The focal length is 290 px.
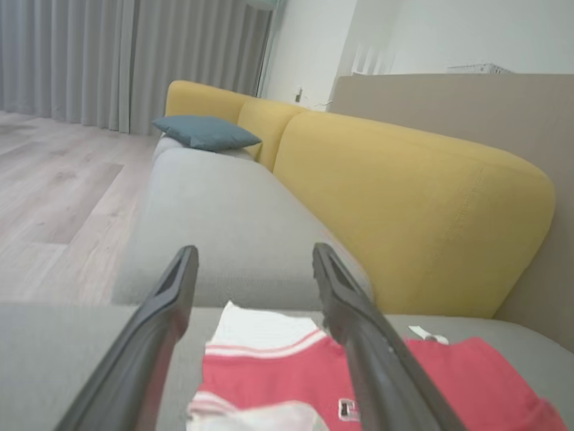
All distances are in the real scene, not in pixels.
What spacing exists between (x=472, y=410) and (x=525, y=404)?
9.0cm

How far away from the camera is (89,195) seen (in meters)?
1.436

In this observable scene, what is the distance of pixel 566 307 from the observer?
669 millimetres

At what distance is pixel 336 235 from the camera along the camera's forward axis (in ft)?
3.084

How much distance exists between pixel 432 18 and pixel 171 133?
1440mm

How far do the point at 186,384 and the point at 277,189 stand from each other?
93.7 cm

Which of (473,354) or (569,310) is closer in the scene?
(473,354)

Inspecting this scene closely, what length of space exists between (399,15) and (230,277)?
1.882m

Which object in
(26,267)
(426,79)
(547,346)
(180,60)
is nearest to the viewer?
(547,346)

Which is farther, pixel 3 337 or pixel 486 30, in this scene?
pixel 486 30

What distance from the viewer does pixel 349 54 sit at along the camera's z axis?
68.35 inches

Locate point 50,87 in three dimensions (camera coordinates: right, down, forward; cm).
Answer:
(-246.9, -135.9, 279.3)

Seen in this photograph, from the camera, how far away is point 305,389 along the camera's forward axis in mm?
302

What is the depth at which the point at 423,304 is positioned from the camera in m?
0.675

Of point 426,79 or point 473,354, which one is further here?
point 426,79

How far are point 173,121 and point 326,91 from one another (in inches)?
37.10

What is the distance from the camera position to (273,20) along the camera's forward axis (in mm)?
3164

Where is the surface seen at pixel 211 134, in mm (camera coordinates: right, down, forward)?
(-402, -432, 1553)

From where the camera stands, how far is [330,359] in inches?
13.97

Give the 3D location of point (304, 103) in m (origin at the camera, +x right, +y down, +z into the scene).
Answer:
(0.118, -0.802, 2.150)

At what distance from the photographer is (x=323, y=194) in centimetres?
106.0

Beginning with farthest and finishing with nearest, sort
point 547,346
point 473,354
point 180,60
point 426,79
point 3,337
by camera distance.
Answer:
point 180,60
point 426,79
point 547,346
point 473,354
point 3,337

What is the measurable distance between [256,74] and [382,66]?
2033 millimetres
